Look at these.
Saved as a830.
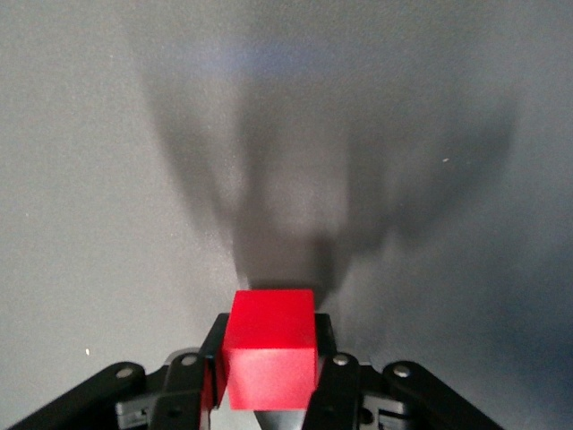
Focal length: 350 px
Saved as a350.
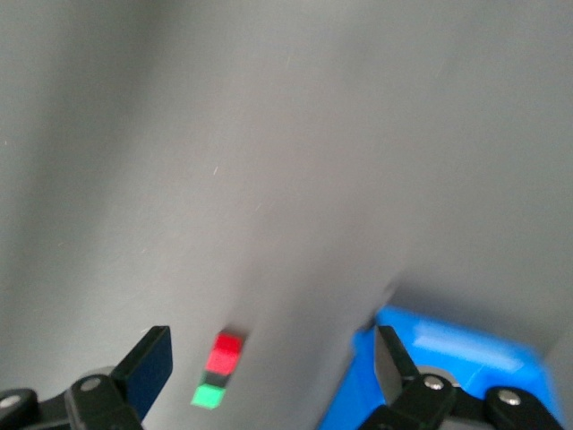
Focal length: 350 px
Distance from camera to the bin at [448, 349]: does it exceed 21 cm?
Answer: Yes
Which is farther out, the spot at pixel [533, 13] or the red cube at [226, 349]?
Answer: I'd go with the red cube at [226, 349].
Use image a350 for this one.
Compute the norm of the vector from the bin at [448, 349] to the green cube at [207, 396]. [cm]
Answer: About 35.5 cm, straight-line.
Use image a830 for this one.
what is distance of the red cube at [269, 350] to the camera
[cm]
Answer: Its depth is about 12.2 cm.
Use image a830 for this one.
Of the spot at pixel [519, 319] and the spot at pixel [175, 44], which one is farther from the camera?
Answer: The spot at pixel [519, 319] is the more distant one.
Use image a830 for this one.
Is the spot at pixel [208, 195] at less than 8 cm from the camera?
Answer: No
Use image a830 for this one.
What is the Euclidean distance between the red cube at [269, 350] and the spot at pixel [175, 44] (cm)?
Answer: Roughly 11.4 cm in a straight line.
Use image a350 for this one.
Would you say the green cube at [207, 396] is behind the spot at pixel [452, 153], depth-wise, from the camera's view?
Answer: Yes
